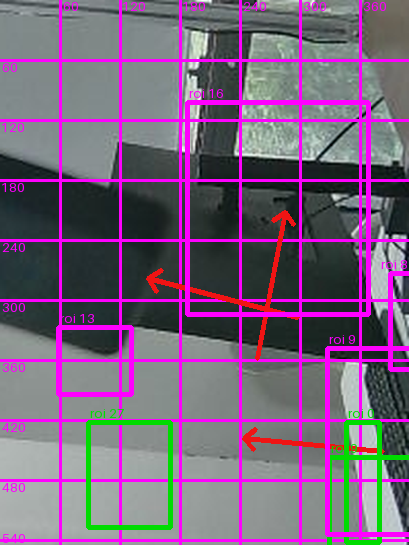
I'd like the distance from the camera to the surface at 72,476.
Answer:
~89.7 in.
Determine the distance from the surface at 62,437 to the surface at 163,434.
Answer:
~9.3 in.
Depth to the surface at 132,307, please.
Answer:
~4.7 in.
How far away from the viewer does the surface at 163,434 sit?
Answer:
~89.9 in.
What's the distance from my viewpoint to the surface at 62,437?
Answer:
~88.5 in.
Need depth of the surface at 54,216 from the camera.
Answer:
~4.5 in.
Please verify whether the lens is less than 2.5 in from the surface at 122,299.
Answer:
No.
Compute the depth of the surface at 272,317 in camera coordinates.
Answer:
~40.2 in.
